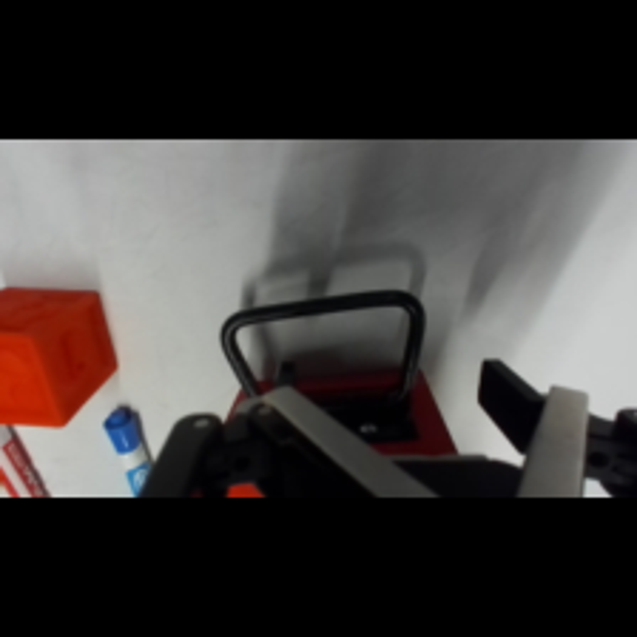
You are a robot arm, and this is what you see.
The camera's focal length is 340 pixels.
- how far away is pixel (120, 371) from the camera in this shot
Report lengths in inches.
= 9.0
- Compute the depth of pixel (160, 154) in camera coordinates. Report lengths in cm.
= 17.0
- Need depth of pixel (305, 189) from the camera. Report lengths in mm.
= 175
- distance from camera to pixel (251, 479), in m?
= 0.102
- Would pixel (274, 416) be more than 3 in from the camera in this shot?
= yes
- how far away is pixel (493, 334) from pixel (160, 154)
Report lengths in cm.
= 20.9
